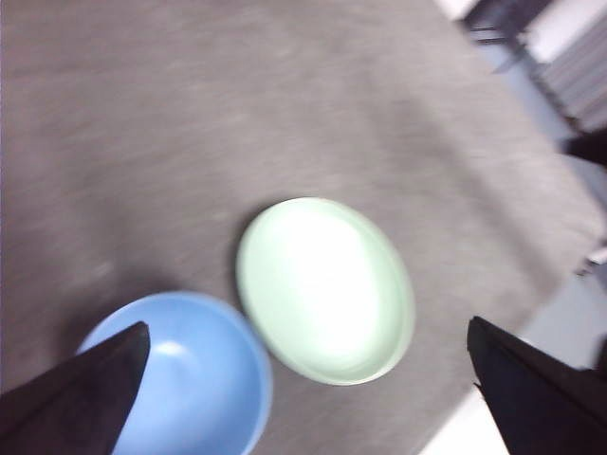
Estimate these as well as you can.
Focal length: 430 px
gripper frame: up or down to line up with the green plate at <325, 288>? down
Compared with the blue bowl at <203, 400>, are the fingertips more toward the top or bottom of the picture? top
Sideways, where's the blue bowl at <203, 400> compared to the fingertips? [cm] left by 9 cm
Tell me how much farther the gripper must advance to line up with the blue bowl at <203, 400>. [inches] 7 in
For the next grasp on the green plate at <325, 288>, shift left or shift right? right
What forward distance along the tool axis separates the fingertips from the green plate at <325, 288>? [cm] 30 cm
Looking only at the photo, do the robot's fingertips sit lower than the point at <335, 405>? no
